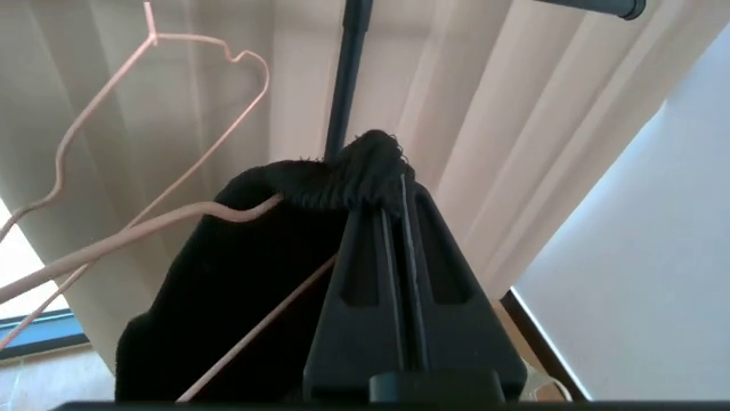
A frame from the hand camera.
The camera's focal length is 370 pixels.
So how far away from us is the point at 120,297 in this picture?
776 mm

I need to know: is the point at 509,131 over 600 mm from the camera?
yes

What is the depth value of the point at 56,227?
625 mm

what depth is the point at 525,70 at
691 mm

